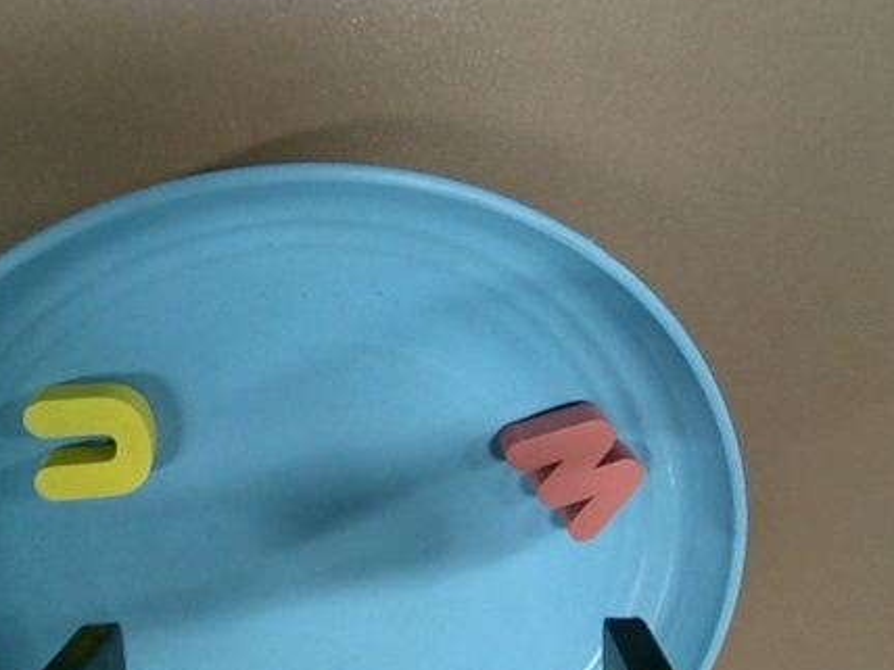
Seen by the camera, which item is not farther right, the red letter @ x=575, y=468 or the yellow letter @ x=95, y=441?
the yellow letter
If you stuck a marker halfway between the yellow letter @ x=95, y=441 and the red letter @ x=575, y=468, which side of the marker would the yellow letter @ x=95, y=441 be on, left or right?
left
